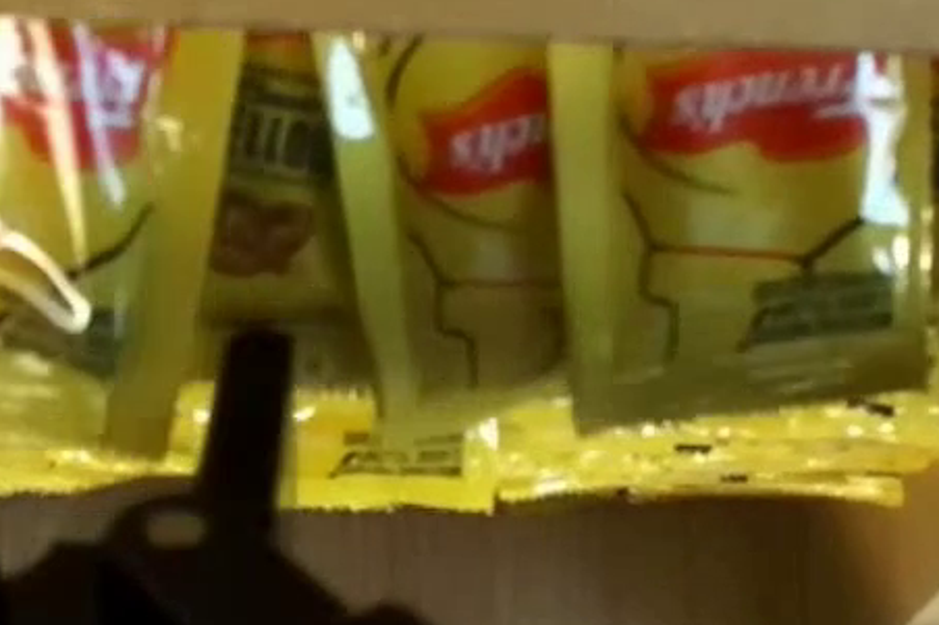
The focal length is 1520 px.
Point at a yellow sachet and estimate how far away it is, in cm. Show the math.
Location: (748, 148)
Edge pixels: (561, 238), (928, 219)
Size in the image = √((928 − 561)² + (238 − 219)²) = 367 px
Real size ≈ 3.7 cm
Distance = focal length × real size ÷ size in the image = 1520 × 3.7 ÷ 367 = 15.3 cm
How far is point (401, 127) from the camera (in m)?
0.145
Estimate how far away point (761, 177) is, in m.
0.148
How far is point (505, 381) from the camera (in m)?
0.155
